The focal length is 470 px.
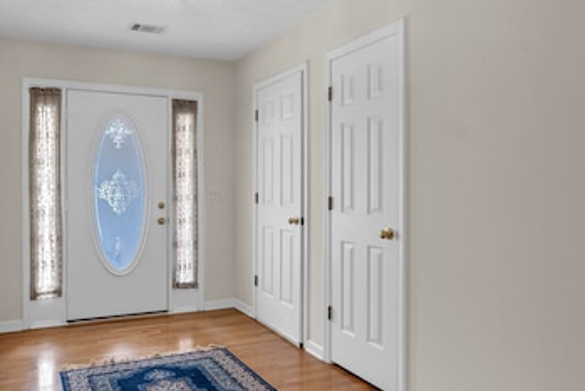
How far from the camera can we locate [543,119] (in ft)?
7.05

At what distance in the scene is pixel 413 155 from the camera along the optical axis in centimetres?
276

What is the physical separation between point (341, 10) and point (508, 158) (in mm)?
1612

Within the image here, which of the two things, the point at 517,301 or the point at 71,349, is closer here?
the point at 517,301

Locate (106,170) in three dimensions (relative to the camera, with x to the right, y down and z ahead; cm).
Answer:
(-172, -23, 416)

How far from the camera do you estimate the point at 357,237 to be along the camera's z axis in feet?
10.5

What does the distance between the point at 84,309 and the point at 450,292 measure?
3.10 meters

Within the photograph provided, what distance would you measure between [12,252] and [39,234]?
0.86 ft

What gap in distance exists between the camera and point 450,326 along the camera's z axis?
2568 mm

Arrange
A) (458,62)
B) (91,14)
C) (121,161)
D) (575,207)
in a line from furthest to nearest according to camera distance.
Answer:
(121,161)
(91,14)
(458,62)
(575,207)

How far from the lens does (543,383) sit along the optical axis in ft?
7.07

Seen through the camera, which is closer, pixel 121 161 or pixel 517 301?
pixel 517 301

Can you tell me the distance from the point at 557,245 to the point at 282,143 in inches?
90.8

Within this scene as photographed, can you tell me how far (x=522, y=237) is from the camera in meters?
2.23

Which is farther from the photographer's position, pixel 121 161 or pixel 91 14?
pixel 121 161

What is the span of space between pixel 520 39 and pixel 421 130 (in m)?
0.64

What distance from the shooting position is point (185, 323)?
4213 mm

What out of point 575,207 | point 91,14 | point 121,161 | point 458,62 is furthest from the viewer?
point 121,161

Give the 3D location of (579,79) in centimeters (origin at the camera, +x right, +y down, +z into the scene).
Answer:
(108, -45, 203)

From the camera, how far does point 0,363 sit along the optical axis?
3084mm

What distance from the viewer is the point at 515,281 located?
226 cm

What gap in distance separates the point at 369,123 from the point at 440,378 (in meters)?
1.49

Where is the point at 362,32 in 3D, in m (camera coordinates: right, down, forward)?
(0.42, -1.03, 3.11)
